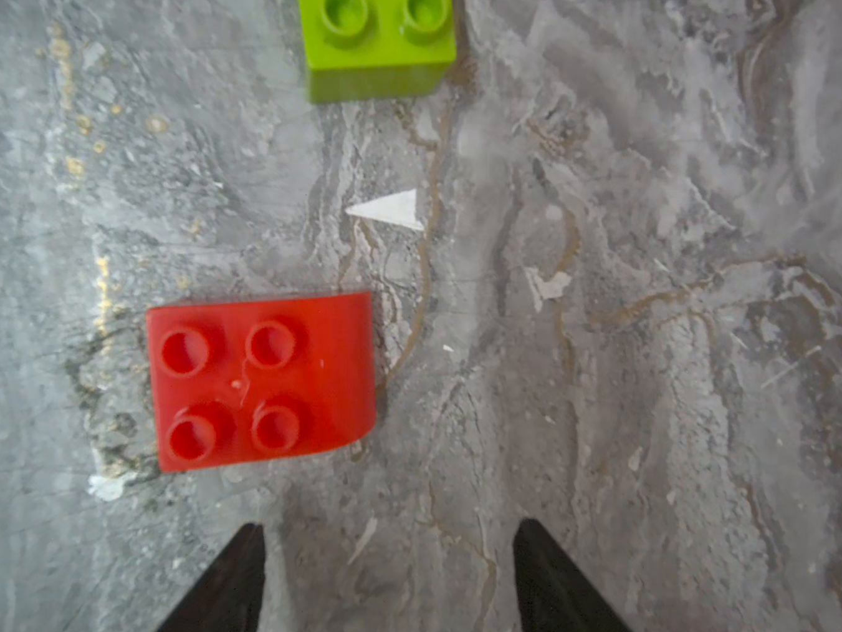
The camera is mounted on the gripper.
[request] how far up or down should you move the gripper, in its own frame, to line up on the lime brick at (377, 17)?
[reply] up: 10 cm
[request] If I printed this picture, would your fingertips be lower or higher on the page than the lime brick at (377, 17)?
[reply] lower
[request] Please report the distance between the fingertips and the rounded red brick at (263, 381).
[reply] about 5 cm
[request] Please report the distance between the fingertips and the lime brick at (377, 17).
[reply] about 11 cm
